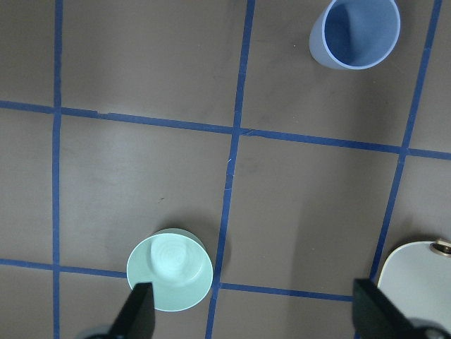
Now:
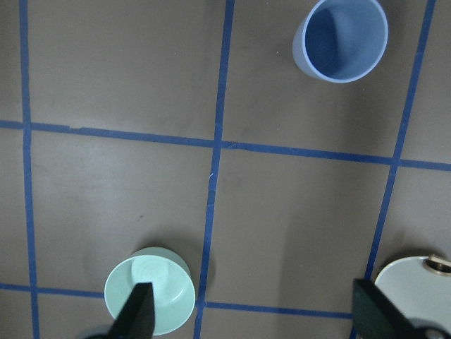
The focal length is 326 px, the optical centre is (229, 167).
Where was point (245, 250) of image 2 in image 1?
[259, 233]
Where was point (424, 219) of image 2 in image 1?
[430, 206]
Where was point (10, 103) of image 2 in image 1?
[42, 89]
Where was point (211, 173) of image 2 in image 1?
[230, 158]
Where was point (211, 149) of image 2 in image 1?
[230, 135]
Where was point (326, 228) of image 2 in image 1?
[337, 213]
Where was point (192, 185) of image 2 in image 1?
[210, 169]
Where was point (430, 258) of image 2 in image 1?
[437, 242]
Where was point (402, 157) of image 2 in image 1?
[410, 147]
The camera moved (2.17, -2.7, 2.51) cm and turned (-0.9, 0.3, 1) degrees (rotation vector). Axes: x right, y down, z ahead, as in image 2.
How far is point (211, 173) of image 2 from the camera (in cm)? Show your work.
Match in image 1: (230, 158)
Lens distortion: small
Without the rotation = (230, 158) rotated by (0.9, -0.3, -1) degrees = (228, 153)
Parallax in y = 153 - 173 = -20 px
Pixels from centre = 153 - 167 = -14 px
Depth = (focal length * move down - pixels from centre * move ahead) / parallax = (326 * (-2.7) - (-14) * 2.51) / (-20) = (-880.2 - (-35.14)) / (-20) = -845.06 / (-20) = 42.3 cm
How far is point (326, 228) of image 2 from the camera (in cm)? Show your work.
Match in image 1: (337, 213)
Lens distortion: small
Without the rotation = (337, 213) rotated by (0.9, -0.3, -1) degrees = (336, 206)
Parallax in y = 206 - 228 = -22 px
Pixels from centre = 206 - 167 = 39 px
Depth = (focal length * move down - pixels from centre * move ahead) / parallax = (326 * (-2.7) - 39 * 2.51) / (-22) = (-880.2 - 97.89) / (-22) = -978.09 / (-22) = 44.5 cm
